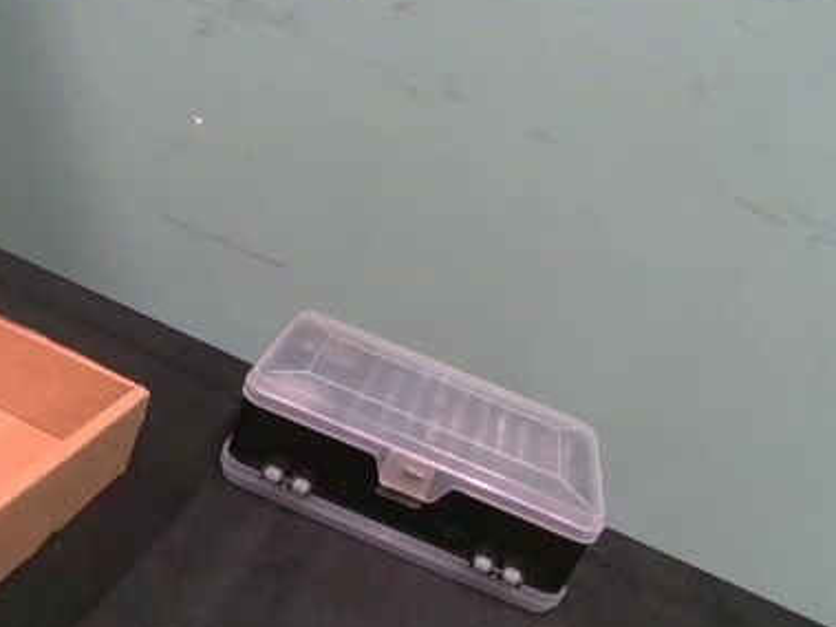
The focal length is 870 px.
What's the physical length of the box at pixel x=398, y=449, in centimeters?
15.5 centimeters
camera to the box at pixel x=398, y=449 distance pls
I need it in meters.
0.352 meters
